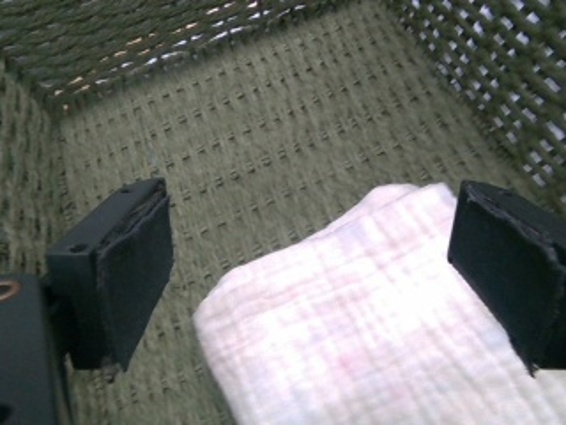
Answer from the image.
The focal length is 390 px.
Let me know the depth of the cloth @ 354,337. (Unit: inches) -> 6.6 inches.
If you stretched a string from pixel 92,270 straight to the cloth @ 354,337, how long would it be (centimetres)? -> 12.8 centimetres.
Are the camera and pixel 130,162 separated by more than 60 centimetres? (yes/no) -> No.
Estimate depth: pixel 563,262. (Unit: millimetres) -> 72 millimetres.
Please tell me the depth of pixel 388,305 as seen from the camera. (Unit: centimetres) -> 17.1 centimetres.
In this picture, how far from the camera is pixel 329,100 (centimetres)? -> 24.6 centimetres.
